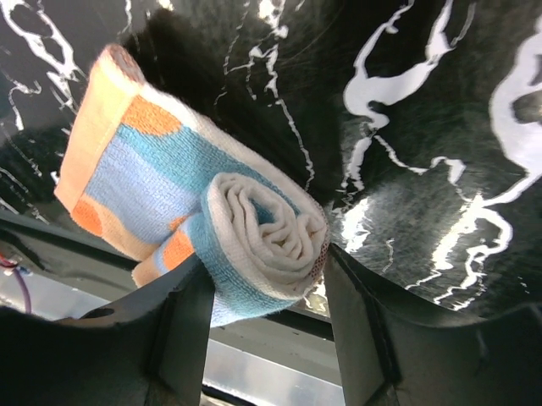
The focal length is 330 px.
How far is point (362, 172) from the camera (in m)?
0.12
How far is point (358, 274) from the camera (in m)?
0.10
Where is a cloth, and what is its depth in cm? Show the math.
Pixel: (157, 181)
Edge pixels: (74, 123), (299, 299)
Span in the image = sqrt((299 - 74)**2 + (299 - 123)**2) = 286 px
True span ~ 11.2 cm
Distance from the camera = focal length * true span / span in the image = 330 * 11.2 / 286 = 12.9 cm
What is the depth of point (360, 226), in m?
0.15
